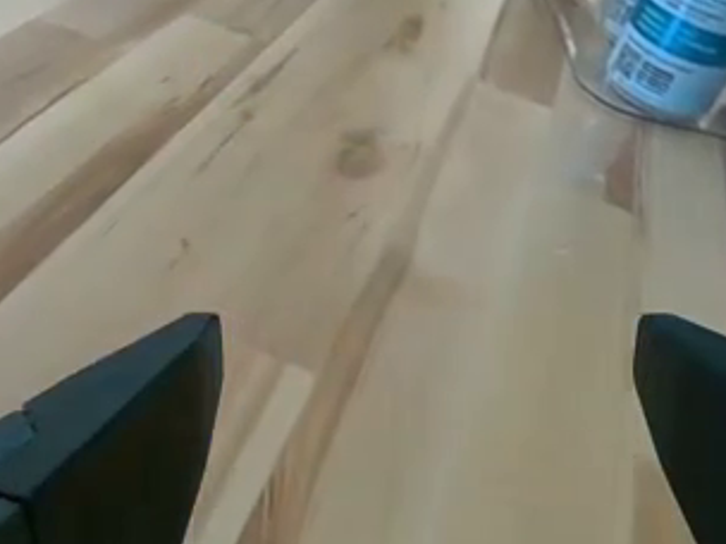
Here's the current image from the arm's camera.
> Which has the lower depth value, the spot at (75, 75) or the spot at (514, 454)?
the spot at (514, 454)
> From the camera, how far is the spot at (545, 130)?
roughly 352 mm
> What is the depth value of the spot at (567, 382)?
roughly 242 mm
> Is the spot at (421, 84) in front of the spot at (278, 170), as seen from the camera?
nope
